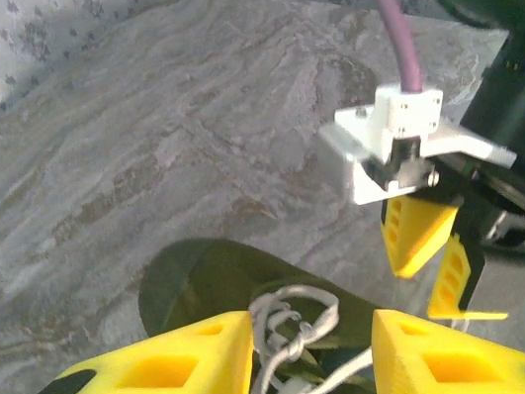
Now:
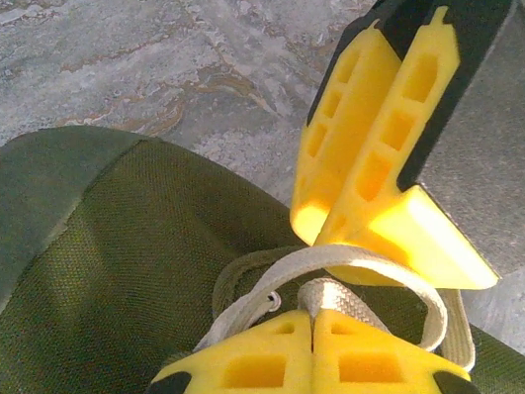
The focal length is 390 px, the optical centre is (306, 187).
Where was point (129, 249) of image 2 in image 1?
[207, 302]
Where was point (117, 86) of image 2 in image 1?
[190, 224]
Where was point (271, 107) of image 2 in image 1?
[274, 215]
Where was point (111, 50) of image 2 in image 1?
[184, 205]
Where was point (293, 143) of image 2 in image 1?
[289, 233]
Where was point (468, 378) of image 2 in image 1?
on the gripper
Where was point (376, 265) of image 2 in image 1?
moved
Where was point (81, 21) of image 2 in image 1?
[167, 192]
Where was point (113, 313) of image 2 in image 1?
hidden
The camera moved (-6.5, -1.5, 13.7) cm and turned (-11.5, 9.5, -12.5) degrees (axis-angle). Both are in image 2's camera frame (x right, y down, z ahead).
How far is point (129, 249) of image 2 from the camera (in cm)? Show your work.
Match in image 1: (207, 302)
Lens distortion: small
With the camera's turn undone = (207, 302) rotated by (11.5, -9.5, 12.5) degrees = (124, 194)
Parallax in y = 194 - 249 = -55 px
Pixels from centre = 194 - 187 = 7 px
Depth = (focal length * move down - pixels from centre * move ahead) / parallax = (390 * (-1.5) - 7 * 13.7) / (-55) = (-585 - 95.9) / (-55) = -680.9 / (-55) = 12.4 cm
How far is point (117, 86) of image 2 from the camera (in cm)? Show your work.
Match in image 1: (190, 224)
Lens distortion: small
With the camera's turn undone = (190, 224) rotated by (11.5, -9.5, 12.5) degrees = (117, 110)
Parallax in y = 110 - 86 = 24 px
Pixels from centre = 110 - 187 = -77 px
Depth = (focal length * move down - pixels from centre * move ahead) / parallax = (390 * (-1.5) - (-77) * 13.7) / 24 = (-585 - (-1054.9)) / 24 = 469.9 / 24 = 19.6 cm
